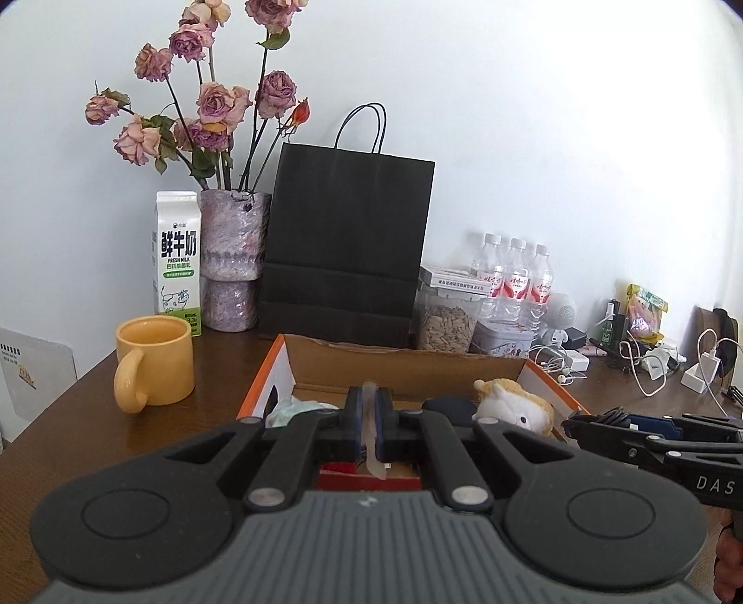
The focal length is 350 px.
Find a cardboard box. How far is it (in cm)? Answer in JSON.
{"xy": [305, 368], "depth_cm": 41.9}
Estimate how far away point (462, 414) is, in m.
0.359
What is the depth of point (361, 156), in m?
0.522
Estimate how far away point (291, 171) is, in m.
0.513
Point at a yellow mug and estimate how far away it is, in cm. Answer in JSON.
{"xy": [153, 347], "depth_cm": 30.7}
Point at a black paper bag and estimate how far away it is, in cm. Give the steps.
Position in the image: (347, 225)
Endpoints: (270, 216), (423, 236)
Span in pixels = √((423 − 270)² + (236 − 216)²) = 154 px
Actual span ≈ 24.9 cm
Depth = focal length × actual span ÷ span in pixels = 350 × 24.9 ÷ 154 = 56.6 cm
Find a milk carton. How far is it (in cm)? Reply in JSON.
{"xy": [176, 238], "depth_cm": 46.0}
